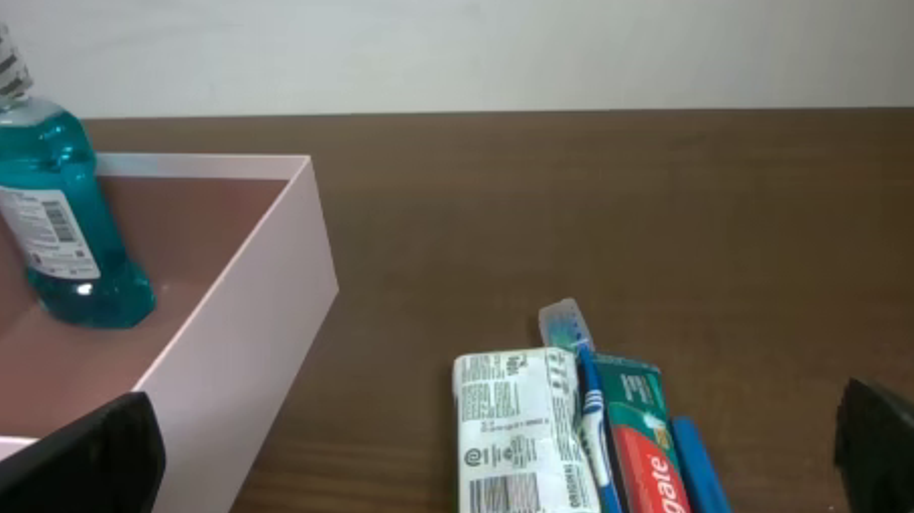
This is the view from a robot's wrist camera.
**Question:** Quick check: fingertips to the teal bottle at pixel (21, 138), along the approach axis, how far? Report lengths in cm. A rough figure will do.
**Answer:** Around 22 centimetres forward.

**Question:** would 10 centimetres of forward travel leave the gripper short of the blue toothbrush at pixel (563, 328)
**Answer:** yes

**Question:** left or right for the teal bottle at pixel (21, 138)
**Answer:** Going by the photo, left.

**Question:** how far is the blue toothbrush at pixel (563, 328) off the gripper centerline, left or right? Report lengths in cm. A rough figure will do.
**Answer:** 5 centimetres right.

